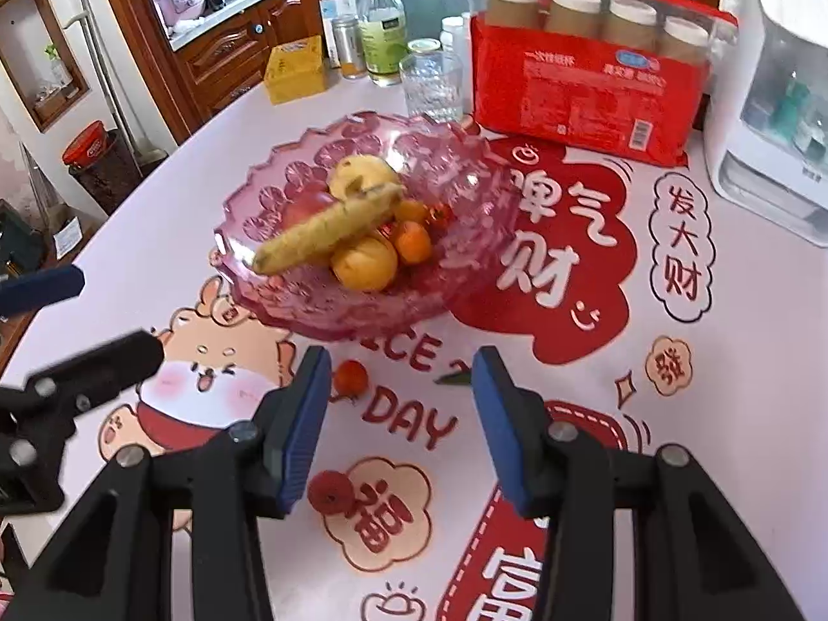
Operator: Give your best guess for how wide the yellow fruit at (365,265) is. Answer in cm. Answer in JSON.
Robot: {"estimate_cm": 5.4}
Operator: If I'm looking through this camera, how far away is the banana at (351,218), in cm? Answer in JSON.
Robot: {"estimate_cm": 30.4}
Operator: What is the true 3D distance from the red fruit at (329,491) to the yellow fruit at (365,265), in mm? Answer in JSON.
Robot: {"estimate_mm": 180}
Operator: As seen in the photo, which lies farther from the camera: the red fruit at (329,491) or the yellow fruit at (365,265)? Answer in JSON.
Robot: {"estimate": "yellow fruit"}
